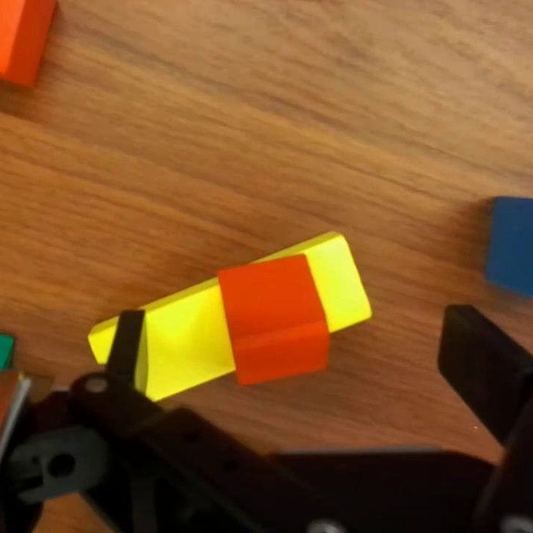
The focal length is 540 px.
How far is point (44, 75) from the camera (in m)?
0.19
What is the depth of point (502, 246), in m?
0.18
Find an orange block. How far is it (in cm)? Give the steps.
Position in the image: (278, 330)
Edge pixels: (264, 262), (287, 375)
Span in the image = √((287 − 264)² + (375 − 262)²) = 115 px
Real span ≈ 3.7 cm
Distance from the camera = focal length × real span / span in the image = 540 × 3.7 / 115 = 17.4 cm
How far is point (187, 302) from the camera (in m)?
0.18
